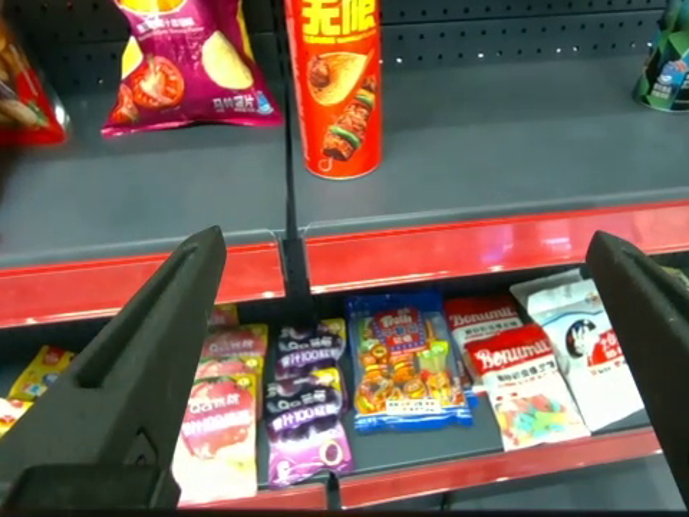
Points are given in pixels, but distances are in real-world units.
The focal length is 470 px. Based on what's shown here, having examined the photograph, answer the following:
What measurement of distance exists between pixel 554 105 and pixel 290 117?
0.27m

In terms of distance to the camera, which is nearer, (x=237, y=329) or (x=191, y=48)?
(x=191, y=48)

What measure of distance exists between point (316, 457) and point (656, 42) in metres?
0.61

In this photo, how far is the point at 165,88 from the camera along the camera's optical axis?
1.419ft

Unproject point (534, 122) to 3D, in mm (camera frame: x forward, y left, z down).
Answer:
(451, -187, -132)

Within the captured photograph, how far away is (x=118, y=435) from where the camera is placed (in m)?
0.08

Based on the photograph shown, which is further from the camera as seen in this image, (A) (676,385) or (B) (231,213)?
(B) (231,213)

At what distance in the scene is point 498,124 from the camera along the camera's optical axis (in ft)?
1.48

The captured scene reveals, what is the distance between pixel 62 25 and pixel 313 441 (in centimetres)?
55.9

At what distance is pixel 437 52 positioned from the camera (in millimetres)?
554

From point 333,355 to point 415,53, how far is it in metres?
0.43

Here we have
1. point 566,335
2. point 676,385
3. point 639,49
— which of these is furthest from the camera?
point 566,335

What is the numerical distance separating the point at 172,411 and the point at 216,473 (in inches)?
22.50

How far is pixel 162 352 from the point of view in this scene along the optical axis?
0.10m

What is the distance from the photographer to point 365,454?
0.62m

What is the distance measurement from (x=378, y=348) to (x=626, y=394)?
37.1cm

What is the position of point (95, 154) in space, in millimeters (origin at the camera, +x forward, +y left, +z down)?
(446, 226, -95)

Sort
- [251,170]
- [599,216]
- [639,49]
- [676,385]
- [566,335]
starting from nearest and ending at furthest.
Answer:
[676,385] → [599,216] → [251,170] → [639,49] → [566,335]

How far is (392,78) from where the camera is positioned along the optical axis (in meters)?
0.55

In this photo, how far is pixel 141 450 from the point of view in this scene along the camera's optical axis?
0.08 meters

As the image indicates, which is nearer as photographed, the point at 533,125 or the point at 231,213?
the point at 231,213

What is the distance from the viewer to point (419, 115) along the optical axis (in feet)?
1.55

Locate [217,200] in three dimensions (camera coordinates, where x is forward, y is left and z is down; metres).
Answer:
(0.368, 0.096, -0.044)
